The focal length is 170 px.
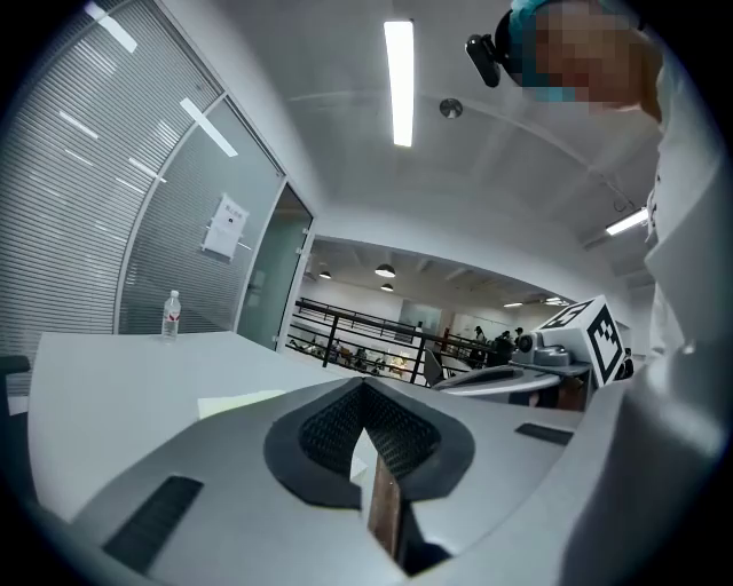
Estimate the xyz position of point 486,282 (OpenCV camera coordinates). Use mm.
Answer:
(3691, -371, 4530)

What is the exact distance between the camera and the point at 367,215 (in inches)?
101.85

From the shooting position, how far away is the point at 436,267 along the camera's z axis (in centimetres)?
472.8

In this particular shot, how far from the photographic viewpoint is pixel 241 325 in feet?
5.624

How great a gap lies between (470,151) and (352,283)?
3.900 meters

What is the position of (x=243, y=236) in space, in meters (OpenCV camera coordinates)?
(-1.108, -0.542, 1.375)

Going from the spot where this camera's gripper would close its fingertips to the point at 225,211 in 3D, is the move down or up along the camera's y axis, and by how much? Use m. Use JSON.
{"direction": "up", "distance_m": 0.733}

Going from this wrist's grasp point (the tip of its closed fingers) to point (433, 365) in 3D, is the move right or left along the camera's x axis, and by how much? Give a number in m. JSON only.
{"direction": "right", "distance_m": 0.805}

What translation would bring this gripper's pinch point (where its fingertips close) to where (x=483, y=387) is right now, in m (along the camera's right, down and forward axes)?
(0.080, 0.014, -0.008)

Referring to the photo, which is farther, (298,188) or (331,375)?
(298,188)

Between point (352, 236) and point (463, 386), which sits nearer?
point (463, 386)

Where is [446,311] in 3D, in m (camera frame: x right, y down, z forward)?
(2.360, 0.496, 4.609)

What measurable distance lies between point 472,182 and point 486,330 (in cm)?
404.5

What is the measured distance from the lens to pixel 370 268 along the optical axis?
4779 mm

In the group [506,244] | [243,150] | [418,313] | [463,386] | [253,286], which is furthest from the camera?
[418,313]

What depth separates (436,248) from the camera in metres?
2.347

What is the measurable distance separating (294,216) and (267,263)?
2.546 feet

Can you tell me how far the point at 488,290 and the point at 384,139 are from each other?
4782 millimetres

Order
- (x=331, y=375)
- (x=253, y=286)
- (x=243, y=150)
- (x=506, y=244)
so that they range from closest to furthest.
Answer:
(x=331, y=375)
(x=243, y=150)
(x=253, y=286)
(x=506, y=244)

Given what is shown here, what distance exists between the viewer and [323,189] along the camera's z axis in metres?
2.517

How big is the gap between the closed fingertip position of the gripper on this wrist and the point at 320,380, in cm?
72.0

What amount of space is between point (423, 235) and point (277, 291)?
7.357 feet

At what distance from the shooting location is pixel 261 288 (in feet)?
6.418

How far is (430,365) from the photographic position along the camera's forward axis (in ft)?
6.195

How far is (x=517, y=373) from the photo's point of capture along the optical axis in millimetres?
122

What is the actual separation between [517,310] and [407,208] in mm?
4759

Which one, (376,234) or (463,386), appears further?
(376,234)
